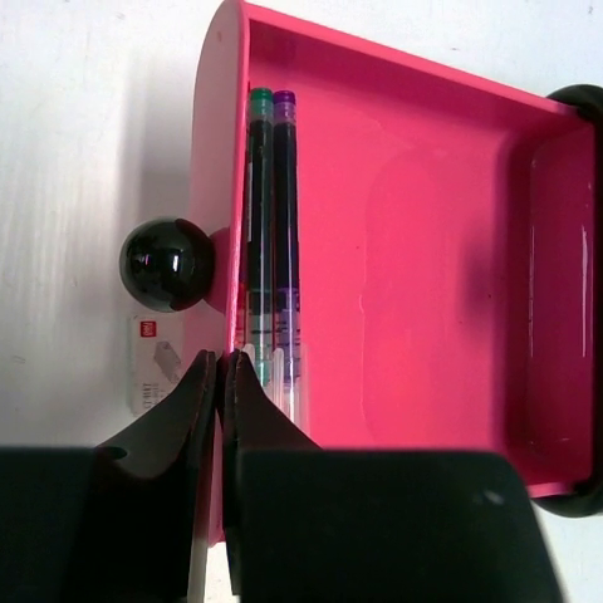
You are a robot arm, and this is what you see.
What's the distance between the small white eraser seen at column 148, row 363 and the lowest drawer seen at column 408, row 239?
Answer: 14.2 cm
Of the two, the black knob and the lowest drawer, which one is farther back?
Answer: The lowest drawer
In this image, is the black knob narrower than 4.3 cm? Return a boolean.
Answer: True
